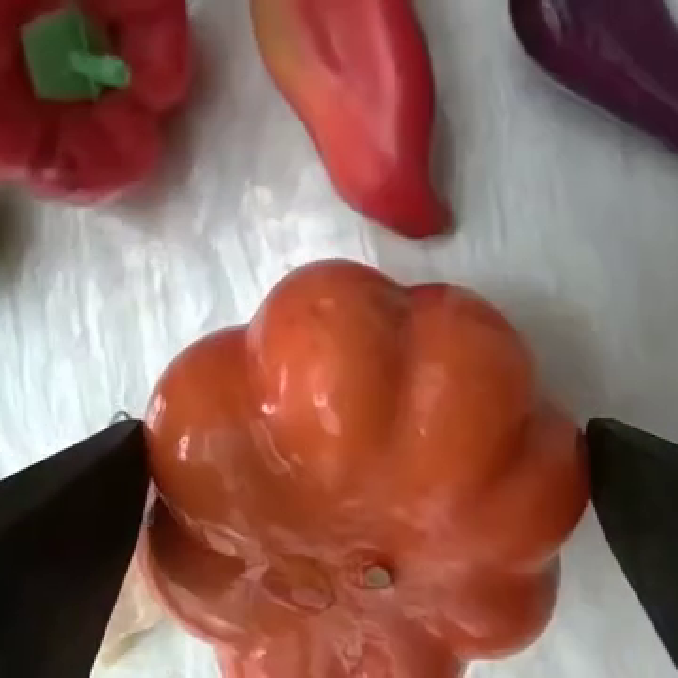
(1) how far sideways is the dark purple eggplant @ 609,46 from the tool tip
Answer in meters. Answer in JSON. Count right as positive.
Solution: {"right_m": 0.049}
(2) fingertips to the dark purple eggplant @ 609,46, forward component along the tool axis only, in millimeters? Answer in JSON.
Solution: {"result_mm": 37}
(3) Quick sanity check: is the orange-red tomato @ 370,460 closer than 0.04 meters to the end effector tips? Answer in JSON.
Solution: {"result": true}
